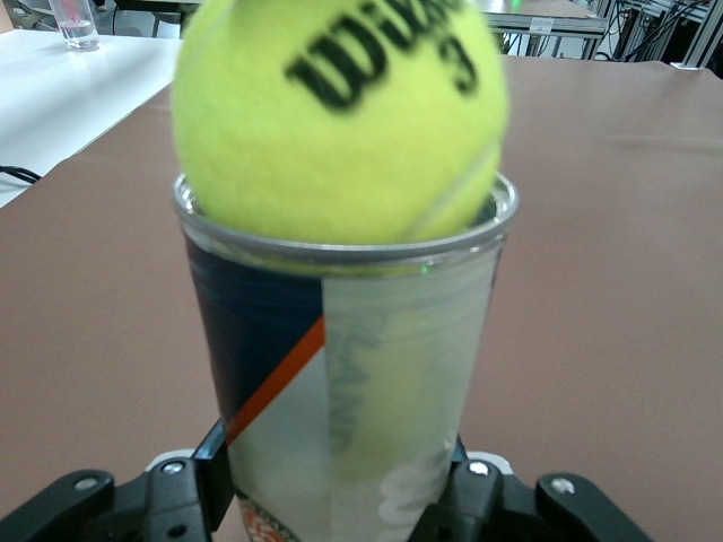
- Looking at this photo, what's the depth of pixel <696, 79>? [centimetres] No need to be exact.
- Somewhere near 100 cm.
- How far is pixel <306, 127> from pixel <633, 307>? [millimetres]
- Best guess: 410 mm.
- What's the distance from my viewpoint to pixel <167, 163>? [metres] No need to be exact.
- About 0.58 m.
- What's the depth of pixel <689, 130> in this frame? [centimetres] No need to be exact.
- Pixel <689, 130> sits about 75 cm away.
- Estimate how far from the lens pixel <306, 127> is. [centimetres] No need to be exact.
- About 7 cm.
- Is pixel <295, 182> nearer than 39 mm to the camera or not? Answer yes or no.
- no
